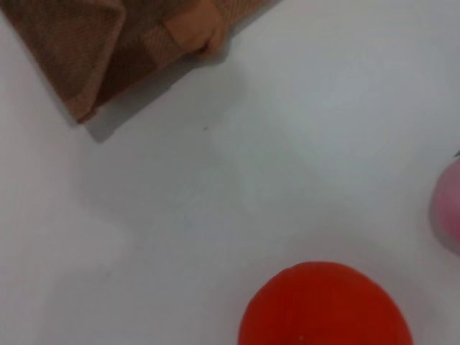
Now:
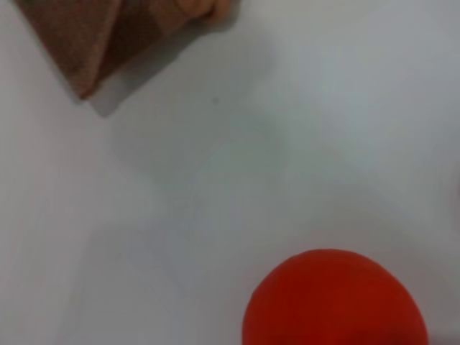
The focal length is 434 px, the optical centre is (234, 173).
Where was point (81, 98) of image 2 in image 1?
[77, 121]
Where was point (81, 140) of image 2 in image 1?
[75, 163]
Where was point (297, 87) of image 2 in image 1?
[283, 118]
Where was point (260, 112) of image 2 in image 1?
[248, 140]
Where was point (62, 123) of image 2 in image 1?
[57, 146]
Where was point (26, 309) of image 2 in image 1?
[14, 328]
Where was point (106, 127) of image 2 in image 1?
[101, 151]
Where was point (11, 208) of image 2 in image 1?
[3, 227]
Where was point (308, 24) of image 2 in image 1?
[293, 61]
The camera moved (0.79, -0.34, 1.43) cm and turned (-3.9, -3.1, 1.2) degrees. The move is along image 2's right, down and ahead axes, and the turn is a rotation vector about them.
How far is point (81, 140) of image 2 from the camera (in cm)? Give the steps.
Match in image 1: (75, 163)
Lens distortion: small
Without the rotation = (75, 163) rotated by (3.9, 3.1, -1.2) degrees = (100, 137)
Parallax in x = 100 - 81 = 19 px
Pixels from centre = 100 - 234 = -134 px
Depth = (focal length · move right - pixels from centre · move ahead) / parallax = (434 · 0.79 - (-134) · 1.43) / 19 = (342.86 - (-191.62)) / 19 = 534.48 / 19 = 28.1 cm
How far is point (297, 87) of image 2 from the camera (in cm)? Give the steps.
Match in image 1: (283, 118)
Lens distortion: small
Without the rotation = (283, 118) rotated by (3.9, 3.1, -1.2) degrees = (306, 86)
Parallax in x = 306 - 297 = 9 px, too small to triangulate
Estimated depth ≈ 26.1 cm
